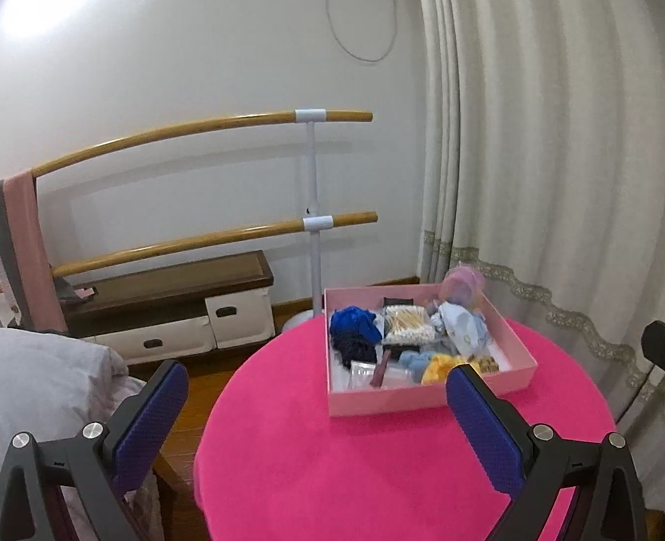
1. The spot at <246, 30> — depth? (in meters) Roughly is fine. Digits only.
1.14
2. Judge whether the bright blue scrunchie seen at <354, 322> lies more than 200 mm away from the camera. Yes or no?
Yes.
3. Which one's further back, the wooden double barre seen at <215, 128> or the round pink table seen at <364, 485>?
wooden double barre
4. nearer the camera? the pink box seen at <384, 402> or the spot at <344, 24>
pink box seen at <384, 402>
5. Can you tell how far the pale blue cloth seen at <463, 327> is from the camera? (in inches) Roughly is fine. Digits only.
17
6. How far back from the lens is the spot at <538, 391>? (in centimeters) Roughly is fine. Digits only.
37
